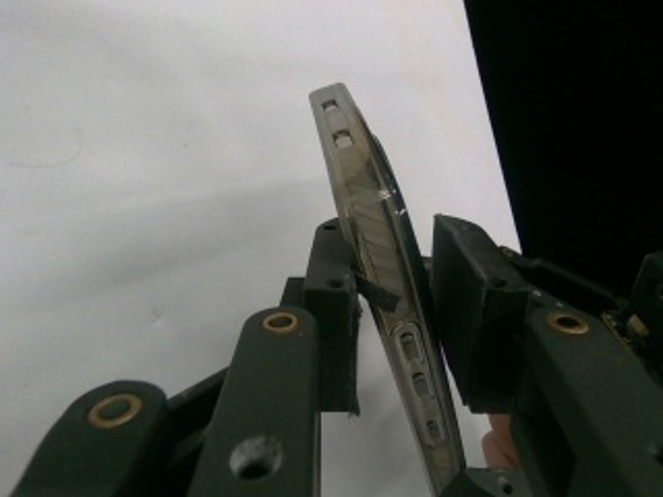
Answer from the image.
Query: Camera-wise, the surface at (311, 21) or the surface at (212, 145), which is closer?
Result: surface at (212, 145)
Query: Camera-wise, the surface at (274, 54) or the surface at (179, 162), which is closer?
Result: surface at (179, 162)
Query: Camera-wise, the surface at (185, 253) or the surface at (276, 117), which is closer?
Result: surface at (185, 253)
Query: distance camera the surface at (183, 293)
Use metres. Digits only.
Result: 0.179
Query: Now find how far the surface at (311, 21) is from the surface at (179, 162). Use metres. Digits only.
Result: 0.131
Query: what is distance between the surface at (276, 117) and the surface at (274, 54)
Use metres. Digits only.
Result: 0.033
